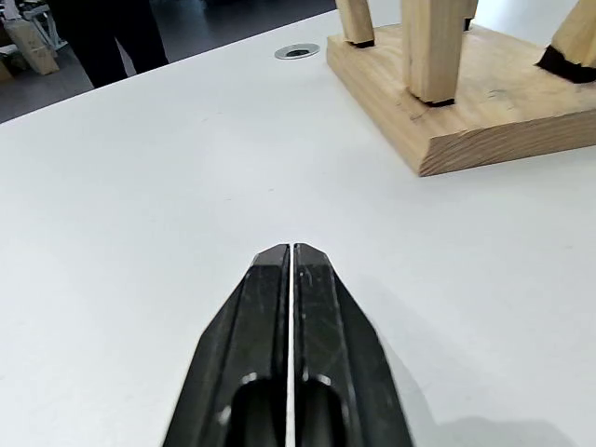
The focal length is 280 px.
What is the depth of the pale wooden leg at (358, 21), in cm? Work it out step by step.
True size ~ 2.4 cm
Endpoints: (343, 25), (370, 19)
Size in the image = sqrt((370 - 343)**2 + (25 - 19)**2) = 28 px
Depth = focal length * true size / size in the image = 280 * 2.4 / 28 = 24.0 cm
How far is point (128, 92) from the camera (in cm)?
33.5
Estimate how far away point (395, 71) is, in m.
0.215
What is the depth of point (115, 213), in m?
0.182
